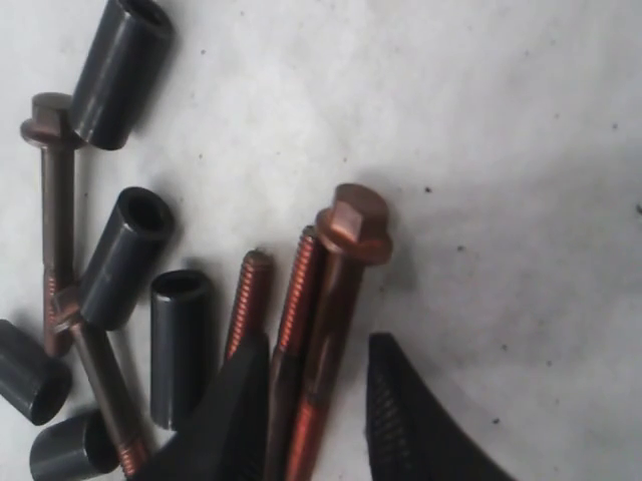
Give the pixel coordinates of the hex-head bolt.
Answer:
(345, 260)

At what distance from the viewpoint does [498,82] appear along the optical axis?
0.317 feet

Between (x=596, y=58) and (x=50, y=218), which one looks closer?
(x=596, y=58)

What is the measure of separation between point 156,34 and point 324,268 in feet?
0.219

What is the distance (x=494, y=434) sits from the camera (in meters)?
0.112

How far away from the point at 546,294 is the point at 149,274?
0.318 feet

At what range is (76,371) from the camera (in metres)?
0.160

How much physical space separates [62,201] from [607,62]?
13.5 cm

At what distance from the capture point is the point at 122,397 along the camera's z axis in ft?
0.474

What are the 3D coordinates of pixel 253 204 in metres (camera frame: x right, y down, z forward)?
(-0.018, -0.004, 0.123)

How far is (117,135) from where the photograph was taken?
0.412 feet

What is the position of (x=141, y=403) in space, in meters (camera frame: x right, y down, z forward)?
(-0.056, 0.056, 0.152)

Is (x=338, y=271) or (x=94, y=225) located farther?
(x=94, y=225)

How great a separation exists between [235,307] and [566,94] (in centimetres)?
8.7

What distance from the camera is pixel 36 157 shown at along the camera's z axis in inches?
5.90

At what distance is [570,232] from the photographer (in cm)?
9.8

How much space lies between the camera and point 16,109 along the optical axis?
15.0cm
